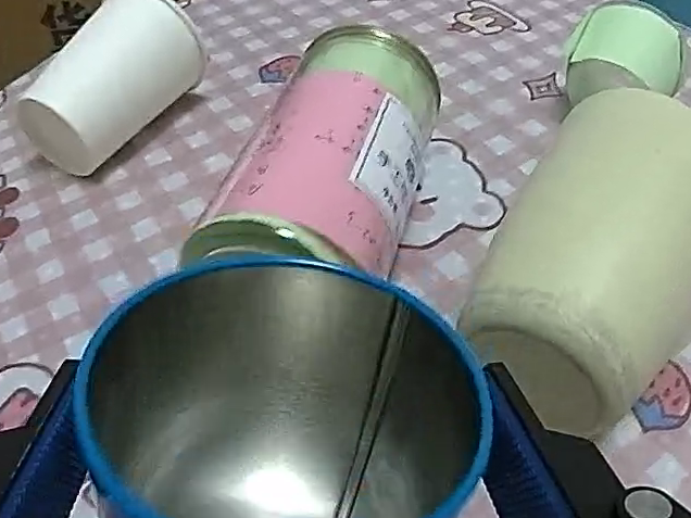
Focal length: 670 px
If the arm was aimed at the green cap near (631, 41) but stopped at the white paper cup, on which side of its target did it miss, right or left?

Left.

If this photo were cropped to just its right half, would most of the white paper cup survive the crop?

No.

If this image were projected onto a see-through screen, is the green cap near (631, 41) on the left or right for viewers on the projector's side?

Right.

With focus locked on the pink-and-green canister, does the white paper cup sit in front of the focus or behind the focus?

Behind the focus.

